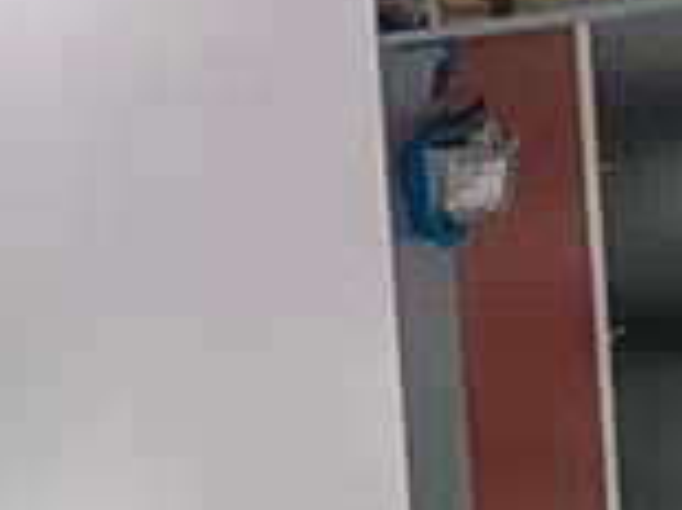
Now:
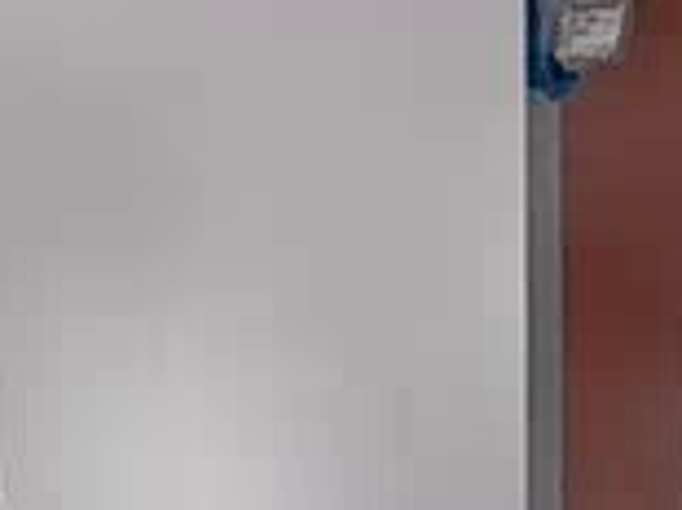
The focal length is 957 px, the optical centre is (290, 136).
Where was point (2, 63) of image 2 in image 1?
out of view
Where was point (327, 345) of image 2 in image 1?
[208, 443]
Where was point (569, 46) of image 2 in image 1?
[457, 197]
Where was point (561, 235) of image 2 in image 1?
[463, 386]
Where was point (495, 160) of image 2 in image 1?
[362, 270]
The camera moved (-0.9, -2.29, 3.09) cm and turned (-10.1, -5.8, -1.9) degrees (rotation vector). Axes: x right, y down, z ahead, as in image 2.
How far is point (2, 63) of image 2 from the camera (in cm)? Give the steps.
Match in image 1: out of view, so can't triangulate
Depth by eye: about 23.0 cm
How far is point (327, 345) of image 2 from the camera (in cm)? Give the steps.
Match in image 1: (208, 443)
Lens distortion: small
Without the rotation = (208, 443) rotated by (10.1, 5.8, 1.9) degrees = (300, 263)
Parallax in y = 263 - 345 = -82 px
Pixels from centre = 263 - 136 = 127 px
Depth = (focal length * move down - pixels from centre * move ahead) / parallax = (957 * (-2.29) - 127 * 3.09) / (-82) = (-2191.53 - 392.43) / (-82) = -2583.96 / (-82) = 31.5 cm
